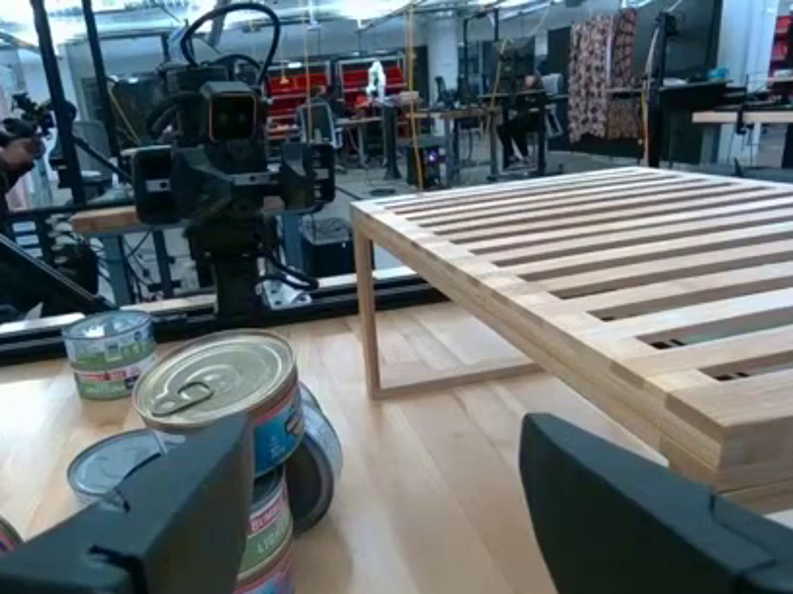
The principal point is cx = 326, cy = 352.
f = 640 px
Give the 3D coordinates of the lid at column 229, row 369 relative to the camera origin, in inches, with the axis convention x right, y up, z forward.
(-1.8, -0.3, 12.9)
